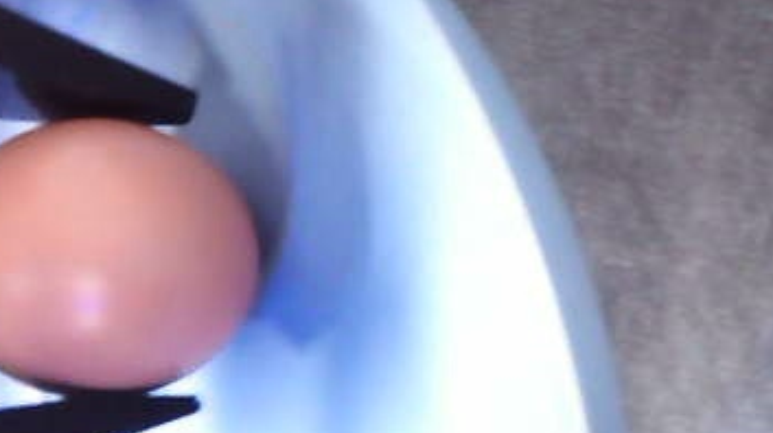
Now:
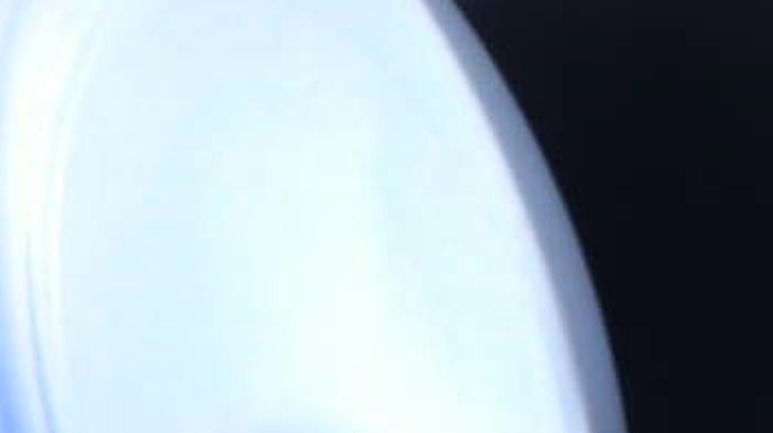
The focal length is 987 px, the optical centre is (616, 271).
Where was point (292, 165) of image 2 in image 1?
out of view
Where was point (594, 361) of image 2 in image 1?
moved
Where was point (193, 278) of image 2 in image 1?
out of view
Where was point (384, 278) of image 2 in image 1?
out of view
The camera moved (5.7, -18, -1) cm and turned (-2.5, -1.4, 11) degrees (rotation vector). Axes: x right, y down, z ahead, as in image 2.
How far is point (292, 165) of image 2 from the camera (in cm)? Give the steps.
Same point in image 1: out of view, so can't triangulate
Depth ≈ 15.6 cm
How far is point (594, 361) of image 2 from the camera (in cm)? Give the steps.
Same point in image 1: it moved, so can't triangulate
Depth ≈ 9.2 cm
